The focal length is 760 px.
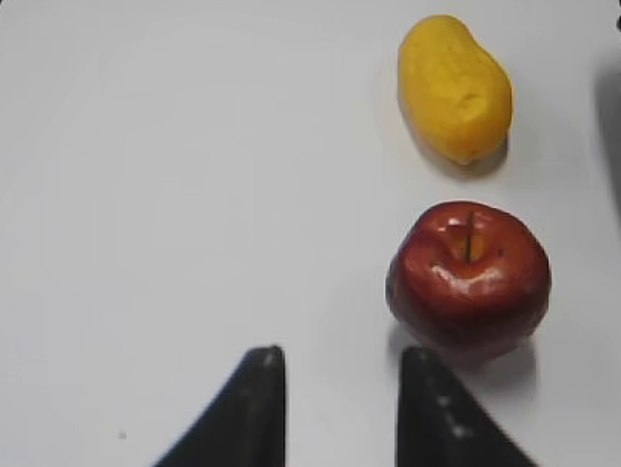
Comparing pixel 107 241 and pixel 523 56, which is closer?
pixel 107 241

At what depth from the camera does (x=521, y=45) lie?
51.8 centimetres

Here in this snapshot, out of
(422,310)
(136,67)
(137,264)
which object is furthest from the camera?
(136,67)

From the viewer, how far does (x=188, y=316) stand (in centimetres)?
38.7

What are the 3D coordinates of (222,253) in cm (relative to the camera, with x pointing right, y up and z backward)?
(-4.7, -1.1, -41.0)

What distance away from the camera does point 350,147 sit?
45.8cm

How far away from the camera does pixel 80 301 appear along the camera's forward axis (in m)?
0.394

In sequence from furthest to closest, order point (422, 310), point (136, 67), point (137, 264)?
point (136, 67), point (137, 264), point (422, 310)

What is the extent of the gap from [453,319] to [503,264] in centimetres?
3.2

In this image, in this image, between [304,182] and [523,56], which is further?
[523,56]

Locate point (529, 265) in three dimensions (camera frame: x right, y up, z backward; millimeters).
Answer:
(94, -14, -326)

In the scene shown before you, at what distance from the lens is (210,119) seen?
1.550 feet

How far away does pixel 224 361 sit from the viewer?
0.372 m

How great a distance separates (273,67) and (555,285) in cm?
23.2

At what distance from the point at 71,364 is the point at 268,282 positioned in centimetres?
10.4

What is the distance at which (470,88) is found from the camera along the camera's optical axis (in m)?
0.423

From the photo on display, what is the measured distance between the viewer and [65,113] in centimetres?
47.7

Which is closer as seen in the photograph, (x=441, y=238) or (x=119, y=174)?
(x=441, y=238)

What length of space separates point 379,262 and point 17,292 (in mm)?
189

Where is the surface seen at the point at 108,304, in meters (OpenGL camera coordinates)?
(-0.103, -0.036, -0.392)

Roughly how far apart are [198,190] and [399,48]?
17.2cm

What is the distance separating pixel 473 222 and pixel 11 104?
0.308 m

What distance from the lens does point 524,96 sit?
48.6cm
